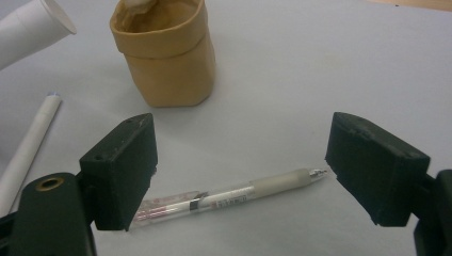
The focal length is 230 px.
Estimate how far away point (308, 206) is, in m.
0.149
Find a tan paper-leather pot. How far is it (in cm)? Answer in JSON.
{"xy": [162, 37], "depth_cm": 14.7}
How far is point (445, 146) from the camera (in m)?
0.167
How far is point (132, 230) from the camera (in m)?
0.148
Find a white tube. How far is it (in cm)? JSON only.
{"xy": [16, 171], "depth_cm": 17.1}
